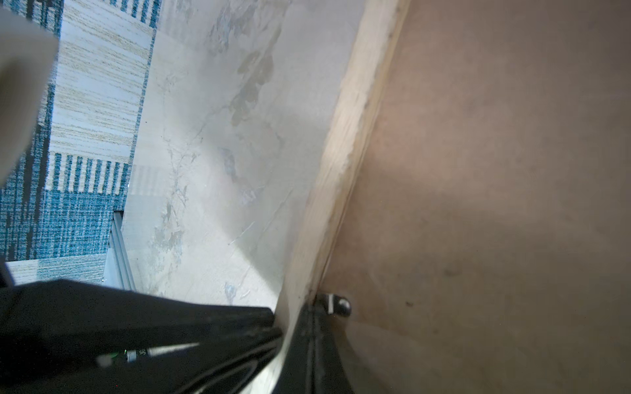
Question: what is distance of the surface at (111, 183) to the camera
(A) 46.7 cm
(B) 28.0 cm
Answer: A

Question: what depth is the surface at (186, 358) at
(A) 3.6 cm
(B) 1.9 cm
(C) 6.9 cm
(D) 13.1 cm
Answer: C

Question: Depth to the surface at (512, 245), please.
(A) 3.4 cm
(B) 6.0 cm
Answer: B

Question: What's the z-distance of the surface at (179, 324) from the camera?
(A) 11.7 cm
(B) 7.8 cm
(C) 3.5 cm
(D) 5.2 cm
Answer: B

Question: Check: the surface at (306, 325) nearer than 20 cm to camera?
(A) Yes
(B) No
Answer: A

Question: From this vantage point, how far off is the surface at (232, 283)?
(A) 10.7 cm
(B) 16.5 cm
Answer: B

